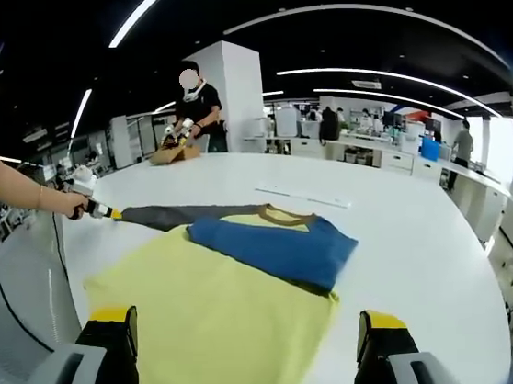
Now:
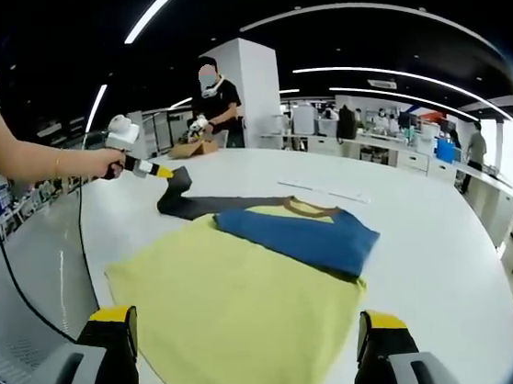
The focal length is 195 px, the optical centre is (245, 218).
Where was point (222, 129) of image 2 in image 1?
[203, 134]
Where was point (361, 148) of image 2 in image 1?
[346, 148]
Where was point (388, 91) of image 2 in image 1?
[372, 91]
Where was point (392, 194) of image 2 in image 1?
[373, 197]
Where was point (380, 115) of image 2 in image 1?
[364, 115]
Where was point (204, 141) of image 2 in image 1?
[185, 147]
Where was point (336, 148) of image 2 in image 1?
[318, 150]
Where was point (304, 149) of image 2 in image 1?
[288, 151]
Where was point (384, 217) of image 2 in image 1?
[364, 222]
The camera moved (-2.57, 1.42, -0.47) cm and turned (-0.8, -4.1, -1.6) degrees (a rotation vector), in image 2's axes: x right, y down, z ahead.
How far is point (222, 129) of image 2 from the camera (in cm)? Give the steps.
In image 1: (203, 134)
Lens distortion: too large to triangulate
Depth ≈ 155.6 cm
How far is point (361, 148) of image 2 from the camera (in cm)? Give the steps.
In image 1: (346, 148)
Lens distortion: too large to triangulate
Depth ≈ 381.5 cm
